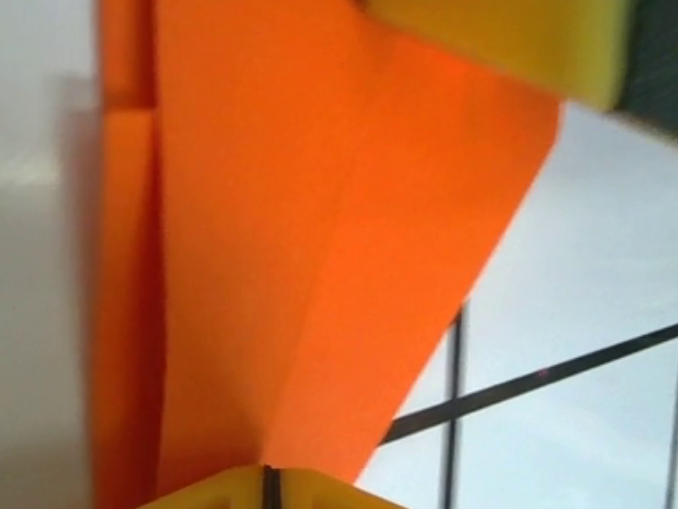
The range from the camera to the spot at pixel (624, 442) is 0.183 metres.
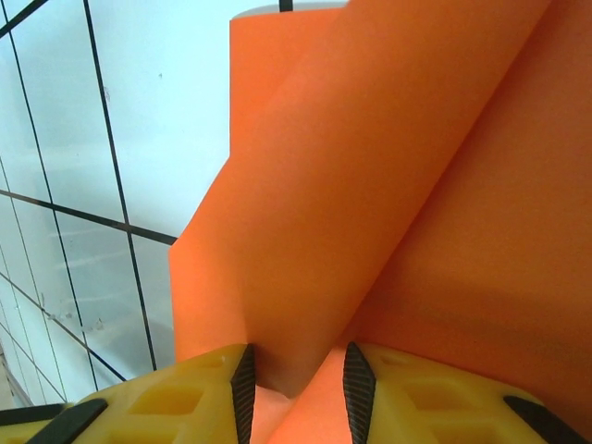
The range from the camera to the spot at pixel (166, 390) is 0.070 metres.
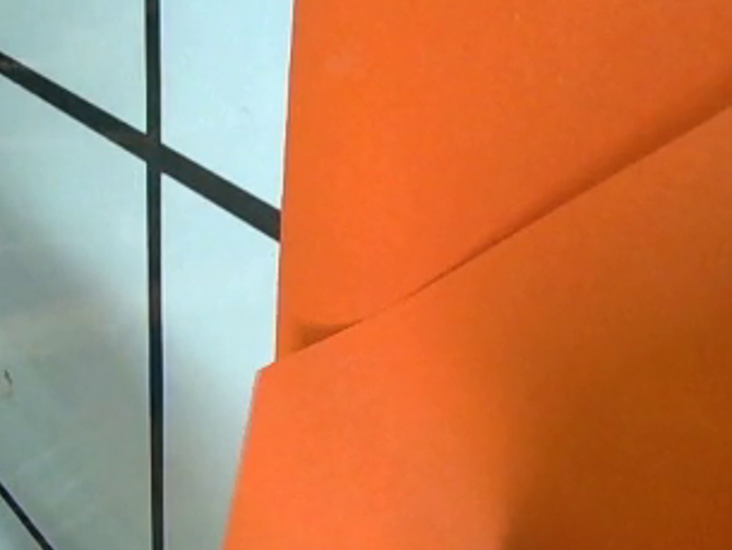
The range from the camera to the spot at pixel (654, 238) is 0.069 metres.
